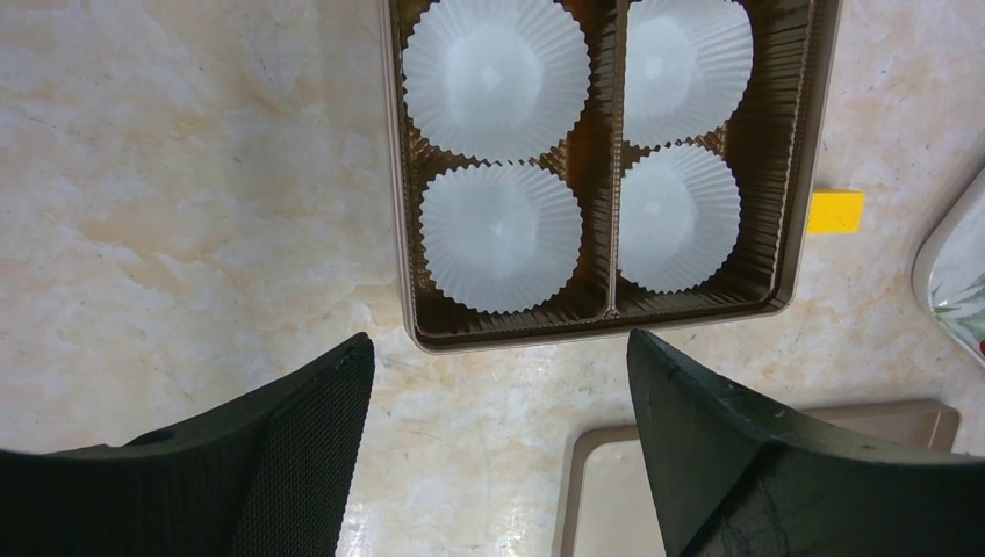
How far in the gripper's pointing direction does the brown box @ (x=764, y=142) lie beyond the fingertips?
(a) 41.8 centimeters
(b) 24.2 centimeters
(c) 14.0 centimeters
c
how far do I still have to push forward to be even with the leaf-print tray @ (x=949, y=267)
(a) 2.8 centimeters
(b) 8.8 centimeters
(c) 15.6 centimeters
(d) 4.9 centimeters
c
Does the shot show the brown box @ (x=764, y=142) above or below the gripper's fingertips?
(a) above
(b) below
a
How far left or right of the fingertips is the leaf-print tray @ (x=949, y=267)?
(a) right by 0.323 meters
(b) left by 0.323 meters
a
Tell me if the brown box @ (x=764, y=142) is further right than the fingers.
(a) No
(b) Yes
b
